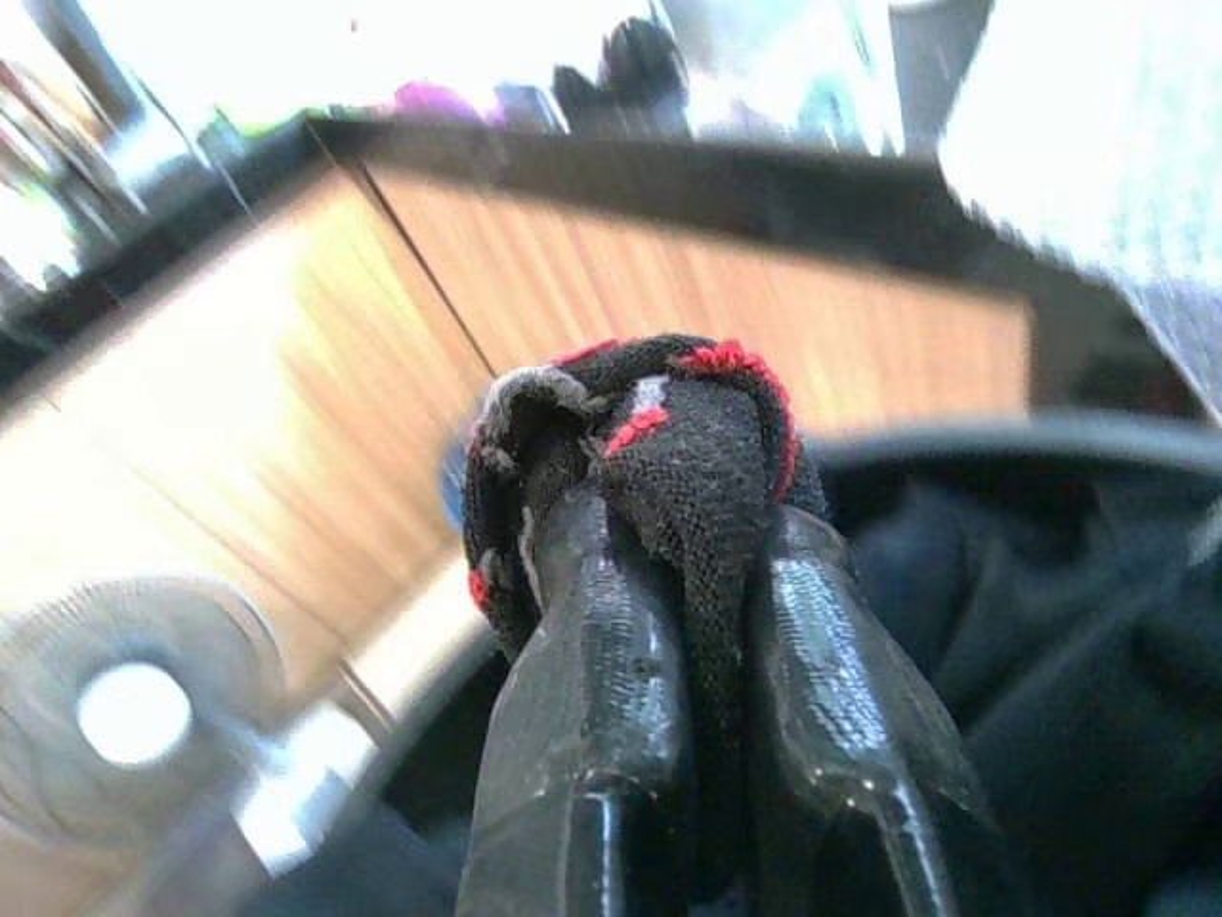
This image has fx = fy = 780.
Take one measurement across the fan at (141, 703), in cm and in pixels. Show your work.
Physical size ≈ 32.7 cm
Edge pixels: (141, 579), (141, 843)
Size in pixels = 843 - 579 = 264 px
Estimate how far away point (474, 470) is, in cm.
11.4
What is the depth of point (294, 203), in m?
1.031
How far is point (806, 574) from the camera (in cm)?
7.0
